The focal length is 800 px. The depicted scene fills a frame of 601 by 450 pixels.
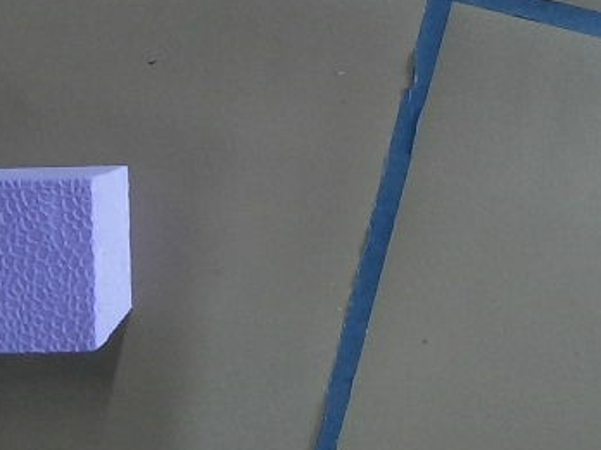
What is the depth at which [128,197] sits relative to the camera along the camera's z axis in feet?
1.088

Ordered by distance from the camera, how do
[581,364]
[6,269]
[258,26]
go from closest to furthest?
[6,269] < [258,26] < [581,364]

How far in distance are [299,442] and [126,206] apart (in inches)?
4.88

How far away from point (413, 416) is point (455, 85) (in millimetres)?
141

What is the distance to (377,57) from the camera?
1.067 feet

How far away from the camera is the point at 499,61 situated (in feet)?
1.068

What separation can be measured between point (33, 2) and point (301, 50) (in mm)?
111

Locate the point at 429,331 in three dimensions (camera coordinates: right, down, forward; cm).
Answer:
(5.4, 4.5, 34.2)

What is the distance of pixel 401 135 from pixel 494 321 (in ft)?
0.290

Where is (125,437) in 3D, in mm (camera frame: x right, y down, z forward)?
(-74, 89, 347)

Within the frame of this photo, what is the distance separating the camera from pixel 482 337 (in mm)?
342

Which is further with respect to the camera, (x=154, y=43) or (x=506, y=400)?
(x=506, y=400)

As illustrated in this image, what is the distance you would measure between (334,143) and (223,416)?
124 mm

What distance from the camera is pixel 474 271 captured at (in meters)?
0.338

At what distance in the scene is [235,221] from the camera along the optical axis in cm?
33.5

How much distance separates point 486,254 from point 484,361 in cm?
4.6

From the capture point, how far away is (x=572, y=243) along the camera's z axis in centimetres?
33.7

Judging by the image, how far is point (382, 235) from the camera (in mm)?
336

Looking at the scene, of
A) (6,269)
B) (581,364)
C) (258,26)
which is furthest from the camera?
(581,364)

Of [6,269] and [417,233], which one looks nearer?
[6,269]

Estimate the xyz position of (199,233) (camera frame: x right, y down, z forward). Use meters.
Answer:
(-0.042, 0.003, 0.335)

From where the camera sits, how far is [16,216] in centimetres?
27.2
